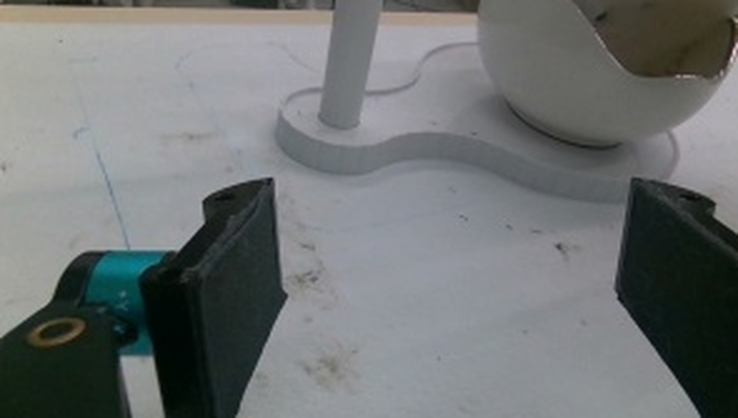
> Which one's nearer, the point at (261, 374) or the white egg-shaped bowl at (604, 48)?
the point at (261, 374)
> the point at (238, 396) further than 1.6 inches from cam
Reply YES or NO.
YES
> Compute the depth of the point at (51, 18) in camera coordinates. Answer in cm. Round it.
33 centimetres
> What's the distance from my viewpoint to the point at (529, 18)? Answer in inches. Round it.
10 inches
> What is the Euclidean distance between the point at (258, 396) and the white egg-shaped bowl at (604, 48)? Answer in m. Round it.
0.21 metres
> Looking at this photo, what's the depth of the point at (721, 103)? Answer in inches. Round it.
18 inches
